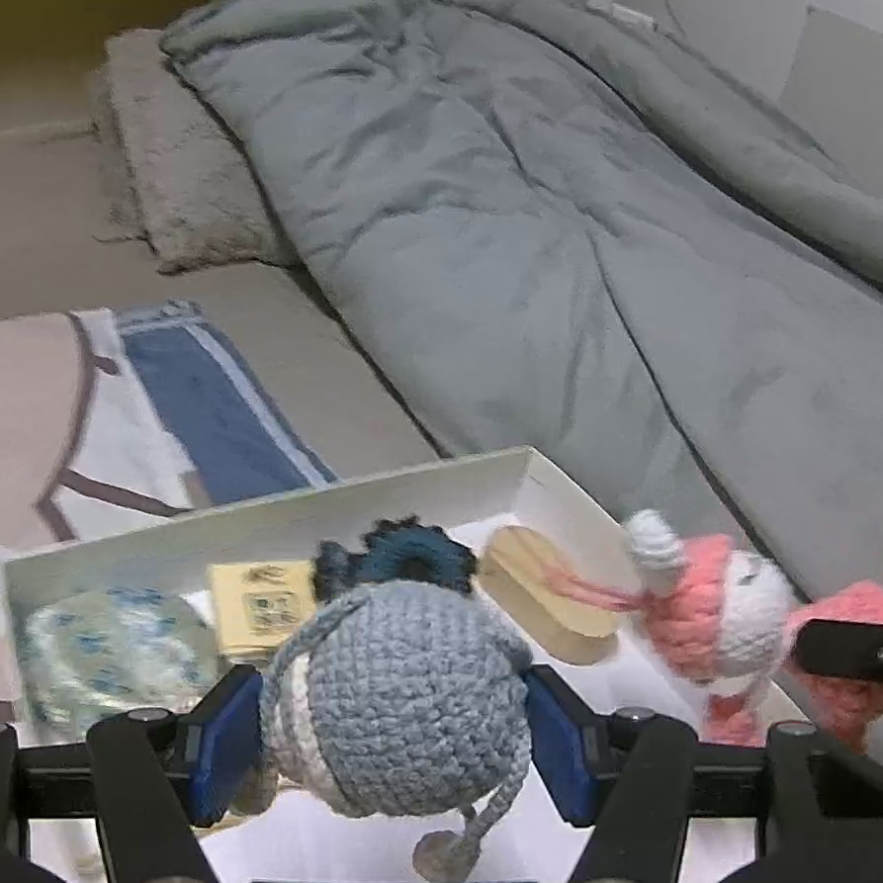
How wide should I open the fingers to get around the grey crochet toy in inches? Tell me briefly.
My estimate is 2.1 inches.
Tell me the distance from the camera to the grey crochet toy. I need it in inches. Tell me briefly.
I'd estimate 5.0 inches.
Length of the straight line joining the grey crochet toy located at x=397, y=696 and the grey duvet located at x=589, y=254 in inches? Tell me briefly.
I'd say 18.5 inches.
